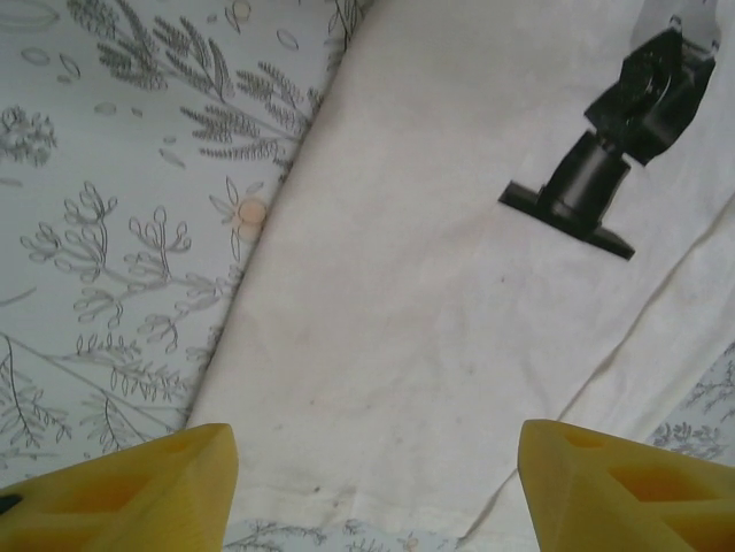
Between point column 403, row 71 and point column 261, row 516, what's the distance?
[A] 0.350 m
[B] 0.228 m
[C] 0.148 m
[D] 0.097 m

[B]

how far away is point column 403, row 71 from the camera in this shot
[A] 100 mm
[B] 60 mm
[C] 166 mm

[C]

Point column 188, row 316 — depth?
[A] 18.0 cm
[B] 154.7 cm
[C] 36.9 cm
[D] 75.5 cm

[A]

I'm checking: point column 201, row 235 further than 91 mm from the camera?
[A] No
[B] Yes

[B]

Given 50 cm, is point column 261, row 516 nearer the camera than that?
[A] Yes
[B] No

[A]

